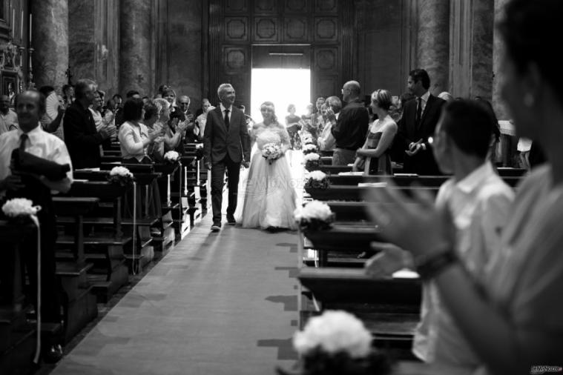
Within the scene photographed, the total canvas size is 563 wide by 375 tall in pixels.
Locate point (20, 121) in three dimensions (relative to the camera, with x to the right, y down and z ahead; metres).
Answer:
(-1.69, -0.43, 5.38)

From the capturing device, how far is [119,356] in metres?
5.59

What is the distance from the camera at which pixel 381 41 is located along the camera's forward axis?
2572 centimetres

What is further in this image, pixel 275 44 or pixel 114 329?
pixel 275 44

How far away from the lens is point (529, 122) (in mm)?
1484

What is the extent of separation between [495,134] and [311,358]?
9.21 metres

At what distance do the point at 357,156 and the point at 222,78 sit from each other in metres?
17.8

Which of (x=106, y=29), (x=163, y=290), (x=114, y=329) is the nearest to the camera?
(x=114, y=329)

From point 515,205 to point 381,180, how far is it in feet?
21.7

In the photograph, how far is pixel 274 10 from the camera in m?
26.8

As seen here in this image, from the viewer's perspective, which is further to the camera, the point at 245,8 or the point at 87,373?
the point at 245,8

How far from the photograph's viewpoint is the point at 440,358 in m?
2.46

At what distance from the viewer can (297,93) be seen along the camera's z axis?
27.5 meters

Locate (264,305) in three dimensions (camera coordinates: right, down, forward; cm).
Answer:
(-15, 103, 725)

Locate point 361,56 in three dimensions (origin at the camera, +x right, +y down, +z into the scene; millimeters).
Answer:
(2537, -4145, 26312)

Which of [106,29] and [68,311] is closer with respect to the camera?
[68,311]

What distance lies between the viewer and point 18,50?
41.3ft

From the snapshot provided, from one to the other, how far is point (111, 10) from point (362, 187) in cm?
1426

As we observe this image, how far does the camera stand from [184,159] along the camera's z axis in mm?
12031

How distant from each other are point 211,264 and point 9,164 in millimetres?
4103

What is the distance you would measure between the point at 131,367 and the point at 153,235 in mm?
4872

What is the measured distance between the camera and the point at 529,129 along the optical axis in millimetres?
1494

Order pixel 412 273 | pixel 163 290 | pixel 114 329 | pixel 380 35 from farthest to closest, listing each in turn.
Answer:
pixel 380 35, pixel 163 290, pixel 114 329, pixel 412 273
